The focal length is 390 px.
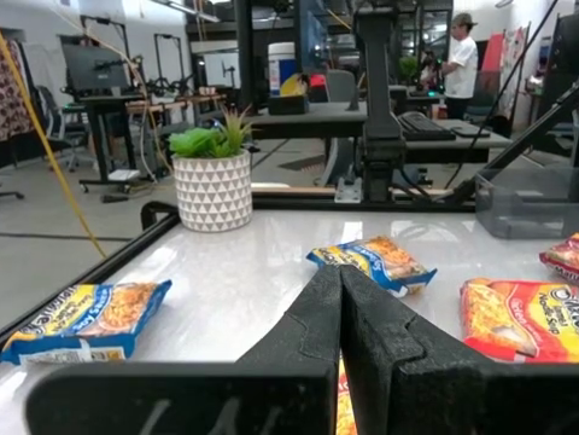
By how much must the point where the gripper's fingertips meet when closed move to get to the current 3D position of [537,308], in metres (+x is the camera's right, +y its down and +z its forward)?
(0.222, 0.067, 0.251)

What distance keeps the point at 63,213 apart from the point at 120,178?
731mm

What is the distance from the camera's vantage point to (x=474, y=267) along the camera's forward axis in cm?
50.9

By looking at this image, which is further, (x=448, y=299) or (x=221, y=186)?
(x=221, y=186)

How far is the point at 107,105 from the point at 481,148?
12.984ft

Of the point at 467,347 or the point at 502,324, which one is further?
the point at 502,324

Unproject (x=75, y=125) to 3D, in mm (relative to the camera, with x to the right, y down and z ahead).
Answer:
(-2577, -1112, 4789)

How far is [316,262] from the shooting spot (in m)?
0.503

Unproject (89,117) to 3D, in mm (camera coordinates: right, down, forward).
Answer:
(-2028, -1012, 4038)

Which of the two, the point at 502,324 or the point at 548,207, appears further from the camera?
the point at 548,207

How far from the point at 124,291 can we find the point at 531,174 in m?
0.673

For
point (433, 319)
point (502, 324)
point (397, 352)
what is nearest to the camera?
point (397, 352)

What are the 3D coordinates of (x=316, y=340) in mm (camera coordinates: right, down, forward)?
(5, 20, 65)

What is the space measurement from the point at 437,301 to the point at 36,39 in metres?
6.121

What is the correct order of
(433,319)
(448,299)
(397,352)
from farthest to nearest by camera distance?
(448,299)
(433,319)
(397,352)

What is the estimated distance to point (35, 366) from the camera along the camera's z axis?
1.196 feet

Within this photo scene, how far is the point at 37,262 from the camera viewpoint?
2.598 meters

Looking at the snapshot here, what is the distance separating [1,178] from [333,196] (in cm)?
548.0

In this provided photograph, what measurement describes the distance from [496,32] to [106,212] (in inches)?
208.12

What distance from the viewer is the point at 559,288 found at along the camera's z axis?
1.269 feet

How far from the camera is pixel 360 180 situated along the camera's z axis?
2.851 ft

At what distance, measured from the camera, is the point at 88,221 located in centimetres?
334.0

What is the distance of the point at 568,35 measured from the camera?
184.38 inches

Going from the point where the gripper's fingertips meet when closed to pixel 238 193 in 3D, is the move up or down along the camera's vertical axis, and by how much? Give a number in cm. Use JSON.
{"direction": "up", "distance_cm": 6.0}

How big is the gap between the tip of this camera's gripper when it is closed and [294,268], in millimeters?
430

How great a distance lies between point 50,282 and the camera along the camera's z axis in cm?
234.9

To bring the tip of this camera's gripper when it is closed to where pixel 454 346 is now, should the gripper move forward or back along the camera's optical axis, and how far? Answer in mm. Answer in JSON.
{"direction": "back", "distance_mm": 47}
